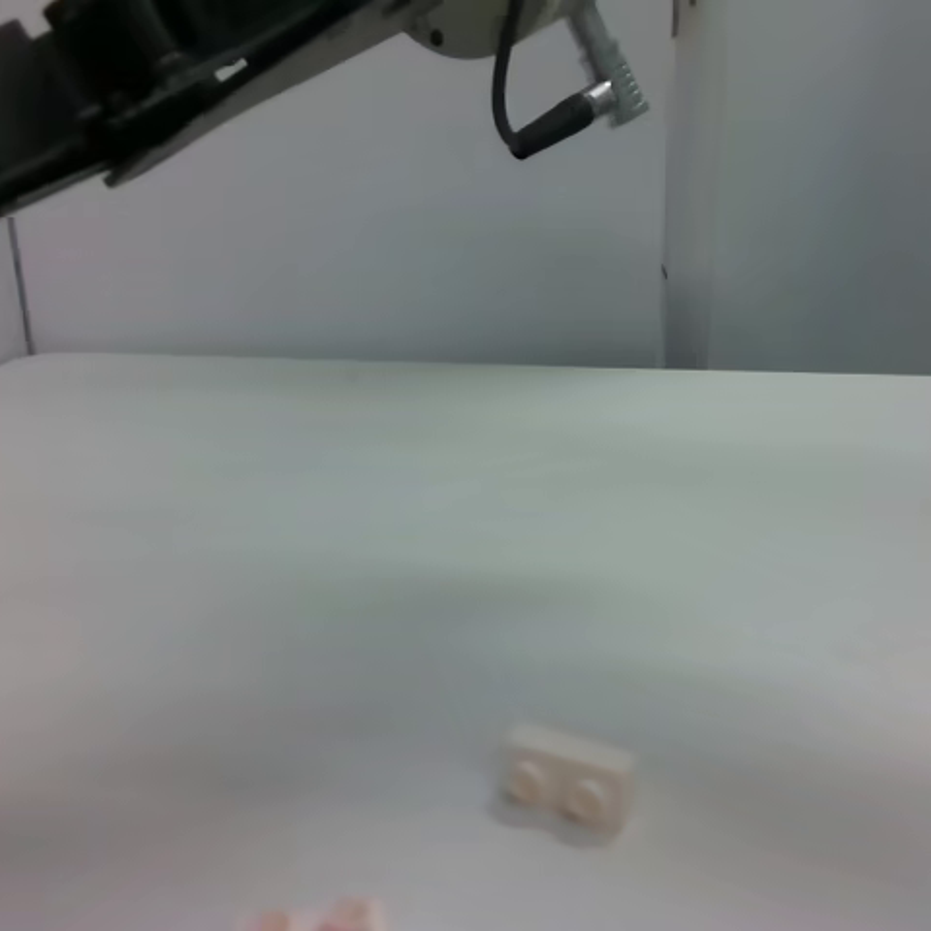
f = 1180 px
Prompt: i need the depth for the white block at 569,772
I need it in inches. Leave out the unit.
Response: 11.1

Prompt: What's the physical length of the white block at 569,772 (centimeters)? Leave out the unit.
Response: 3.4

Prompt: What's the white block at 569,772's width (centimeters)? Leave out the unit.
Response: 1.8

